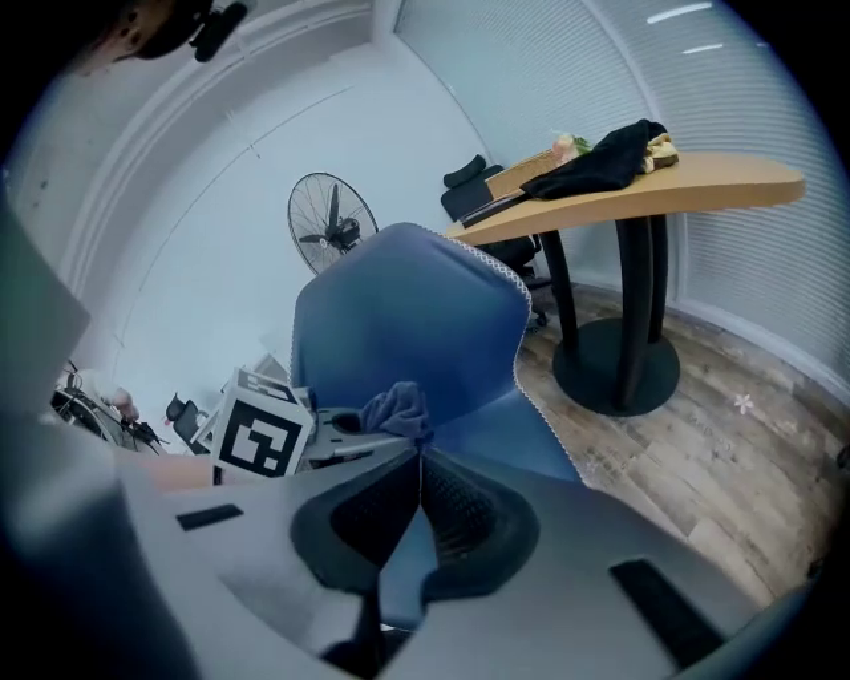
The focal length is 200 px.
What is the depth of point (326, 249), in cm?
110.0
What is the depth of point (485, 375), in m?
0.366
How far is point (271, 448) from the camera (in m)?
0.111
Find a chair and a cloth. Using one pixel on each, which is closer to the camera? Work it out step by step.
Chair: at (412, 338), depth ≈ 33.0 cm
Cloth: at (395, 407), depth ≈ 21.3 cm
Compare the depths: 21.3 < 33.0
Answer: cloth
